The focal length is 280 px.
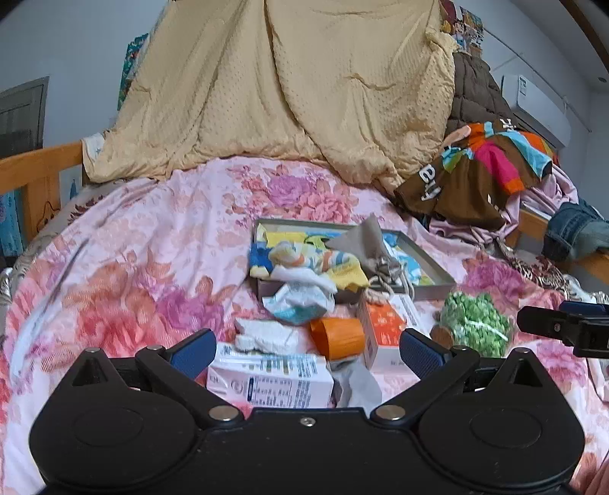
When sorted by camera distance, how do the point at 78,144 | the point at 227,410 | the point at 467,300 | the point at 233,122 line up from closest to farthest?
the point at 227,410 < the point at 467,300 < the point at 78,144 < the point at 233,122

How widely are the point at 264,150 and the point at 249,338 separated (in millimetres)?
634

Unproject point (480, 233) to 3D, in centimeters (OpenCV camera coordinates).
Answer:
(42.9, -7.3, 61.8)

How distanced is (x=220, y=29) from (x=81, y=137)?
0.795 meters

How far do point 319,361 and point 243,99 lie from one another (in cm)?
84.9

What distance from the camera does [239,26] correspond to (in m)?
0.757

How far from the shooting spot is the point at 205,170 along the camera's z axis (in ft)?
2.145

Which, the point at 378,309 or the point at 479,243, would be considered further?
the point at 479,243

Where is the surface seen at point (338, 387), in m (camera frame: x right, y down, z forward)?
(0.029, 0.121, 0.258)

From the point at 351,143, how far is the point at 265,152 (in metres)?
0.291

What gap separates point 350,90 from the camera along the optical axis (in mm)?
952

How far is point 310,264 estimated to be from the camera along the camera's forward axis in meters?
0.412

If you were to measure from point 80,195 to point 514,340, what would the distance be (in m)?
0.902

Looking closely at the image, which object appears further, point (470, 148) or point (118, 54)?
point (118, 54)

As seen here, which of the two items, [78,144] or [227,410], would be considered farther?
[78,144]

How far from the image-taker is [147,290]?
0.963ft

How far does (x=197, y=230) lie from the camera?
0.443 m

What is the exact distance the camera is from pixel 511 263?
0.504 m

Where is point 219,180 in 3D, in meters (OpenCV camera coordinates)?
(-0.218, -0.203, 0.659)

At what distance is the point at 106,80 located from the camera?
0.838 metres

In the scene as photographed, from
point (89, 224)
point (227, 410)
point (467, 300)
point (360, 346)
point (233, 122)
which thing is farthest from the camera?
point (233, 122)

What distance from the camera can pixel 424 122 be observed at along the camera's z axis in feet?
2.582

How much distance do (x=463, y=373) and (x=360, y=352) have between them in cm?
22.8
